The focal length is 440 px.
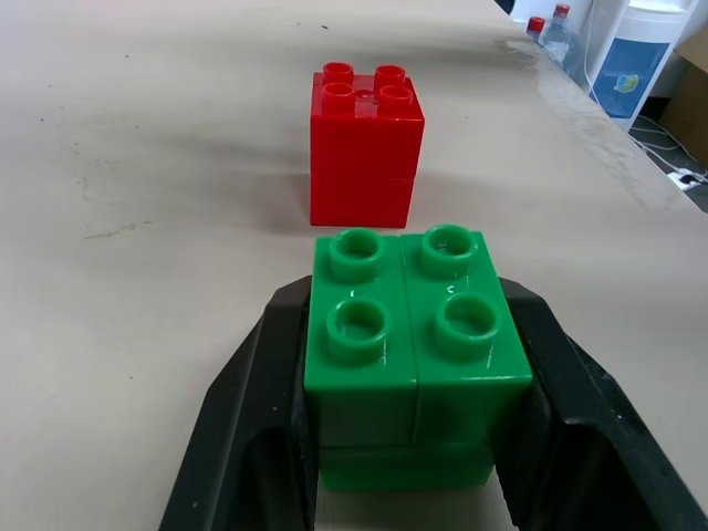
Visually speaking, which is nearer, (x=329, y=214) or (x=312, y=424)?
(x=312, y=424)

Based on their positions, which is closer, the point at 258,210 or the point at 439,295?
the point at 439,295

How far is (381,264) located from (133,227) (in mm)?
92

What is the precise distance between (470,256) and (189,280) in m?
0.078

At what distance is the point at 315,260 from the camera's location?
83mm

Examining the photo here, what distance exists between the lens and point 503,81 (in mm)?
252

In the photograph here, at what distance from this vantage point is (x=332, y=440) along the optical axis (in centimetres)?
7.0

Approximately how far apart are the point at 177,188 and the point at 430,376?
120 mm

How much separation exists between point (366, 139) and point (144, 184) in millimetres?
81

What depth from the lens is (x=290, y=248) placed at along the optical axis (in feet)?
0.431

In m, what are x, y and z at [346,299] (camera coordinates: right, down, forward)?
(-0.001, 0.005, 0.069)

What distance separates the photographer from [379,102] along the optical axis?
0.123 meters

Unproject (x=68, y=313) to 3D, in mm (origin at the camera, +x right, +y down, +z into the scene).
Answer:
(-71, 12, 108)

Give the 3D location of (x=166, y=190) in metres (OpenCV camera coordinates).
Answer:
(-0.064, -0.026, 0.148)

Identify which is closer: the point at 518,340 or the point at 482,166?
the point at 518,340

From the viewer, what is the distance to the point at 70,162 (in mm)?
155

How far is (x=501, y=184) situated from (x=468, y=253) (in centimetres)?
10.2

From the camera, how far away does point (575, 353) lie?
0.067m

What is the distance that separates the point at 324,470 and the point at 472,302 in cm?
4.0

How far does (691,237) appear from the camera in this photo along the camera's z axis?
0.153 meters

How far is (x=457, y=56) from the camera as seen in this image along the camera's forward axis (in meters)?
0.274
